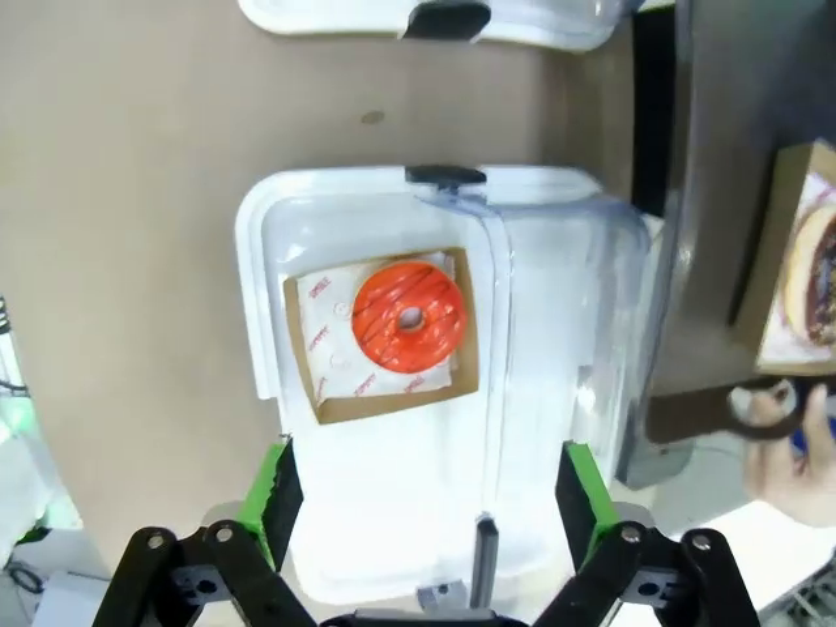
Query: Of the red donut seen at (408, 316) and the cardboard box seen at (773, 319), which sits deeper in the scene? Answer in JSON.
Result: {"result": "red donut"}
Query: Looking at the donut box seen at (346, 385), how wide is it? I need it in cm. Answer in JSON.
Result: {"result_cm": 14.9}
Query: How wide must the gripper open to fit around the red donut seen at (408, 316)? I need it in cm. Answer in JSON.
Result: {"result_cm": 8.7}
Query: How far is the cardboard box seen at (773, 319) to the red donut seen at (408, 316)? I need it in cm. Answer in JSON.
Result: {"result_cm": 25.8}
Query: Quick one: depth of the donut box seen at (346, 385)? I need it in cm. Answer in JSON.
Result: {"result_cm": 40.1}
